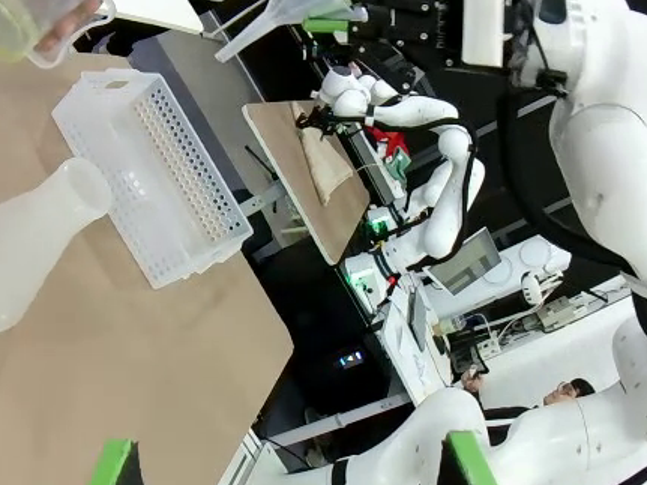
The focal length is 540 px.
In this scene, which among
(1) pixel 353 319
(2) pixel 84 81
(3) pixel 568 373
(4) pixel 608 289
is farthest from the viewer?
(4) pixel 608 289

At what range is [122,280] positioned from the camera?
606 millimetres

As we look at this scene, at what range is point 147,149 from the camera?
0.804 m

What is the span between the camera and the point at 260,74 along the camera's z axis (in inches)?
193.52

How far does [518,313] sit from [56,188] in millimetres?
4943

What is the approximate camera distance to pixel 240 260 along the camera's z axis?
2.987 ft

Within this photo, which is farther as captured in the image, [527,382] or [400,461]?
[527,382]

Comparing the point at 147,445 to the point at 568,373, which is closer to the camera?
the point at 147,445

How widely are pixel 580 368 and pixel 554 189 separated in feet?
5.201

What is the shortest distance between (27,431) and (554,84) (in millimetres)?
526

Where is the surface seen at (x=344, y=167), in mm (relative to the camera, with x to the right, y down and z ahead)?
(98, -348, 2497)

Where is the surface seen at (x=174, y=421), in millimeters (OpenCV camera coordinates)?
(-166, 198, 568)

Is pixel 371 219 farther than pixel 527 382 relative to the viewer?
No

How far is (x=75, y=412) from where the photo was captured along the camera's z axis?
0.448 meters

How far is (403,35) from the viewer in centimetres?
42.7

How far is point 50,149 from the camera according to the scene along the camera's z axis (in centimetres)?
58.8

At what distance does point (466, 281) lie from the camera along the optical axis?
2959mm

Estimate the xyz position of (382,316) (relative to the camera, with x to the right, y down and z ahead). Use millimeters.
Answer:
(219, 271, 2000)

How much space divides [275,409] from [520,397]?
2311 mm

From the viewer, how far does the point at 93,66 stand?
0.772m

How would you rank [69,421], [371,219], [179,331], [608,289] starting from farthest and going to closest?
[608,289] → [371,219] → [179,331] → [69,421]

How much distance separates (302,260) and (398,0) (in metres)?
1.937

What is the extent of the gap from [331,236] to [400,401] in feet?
2.135
